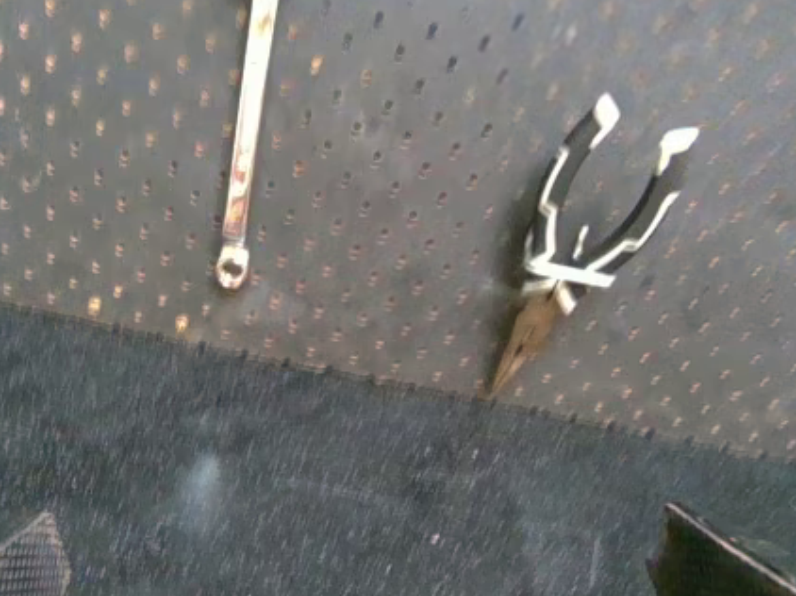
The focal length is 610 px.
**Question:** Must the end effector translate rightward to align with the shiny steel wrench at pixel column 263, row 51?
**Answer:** no

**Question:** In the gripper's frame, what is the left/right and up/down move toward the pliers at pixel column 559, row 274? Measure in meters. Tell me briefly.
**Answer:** The gripper should go 0.096 meters right and 0.044 meters down.

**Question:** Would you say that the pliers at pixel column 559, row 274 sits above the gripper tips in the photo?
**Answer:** Yes.

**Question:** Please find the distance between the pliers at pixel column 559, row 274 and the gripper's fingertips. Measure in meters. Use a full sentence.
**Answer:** The distance separating the pliers at pixel column 559, row 274 from the fingertips is 0.250 meters.

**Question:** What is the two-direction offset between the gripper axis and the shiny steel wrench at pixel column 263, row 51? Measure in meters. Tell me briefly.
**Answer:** Shift 0.055 meters left and 0.059 meters up.

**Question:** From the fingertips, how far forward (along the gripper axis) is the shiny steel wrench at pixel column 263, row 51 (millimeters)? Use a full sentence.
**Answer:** Along the tool axis, the shiny steel wrench at pixel column 263, row 51 sits beyond the tool tip by 247 millimeters.

